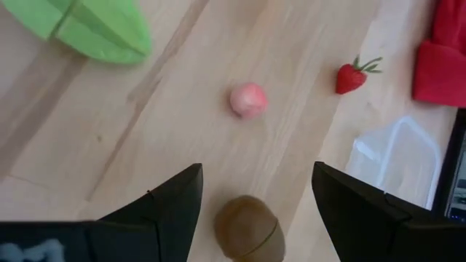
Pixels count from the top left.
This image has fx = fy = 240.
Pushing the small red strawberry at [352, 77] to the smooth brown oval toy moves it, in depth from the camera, closer
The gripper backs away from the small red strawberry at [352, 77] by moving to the left.
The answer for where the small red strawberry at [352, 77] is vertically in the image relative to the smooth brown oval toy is up.
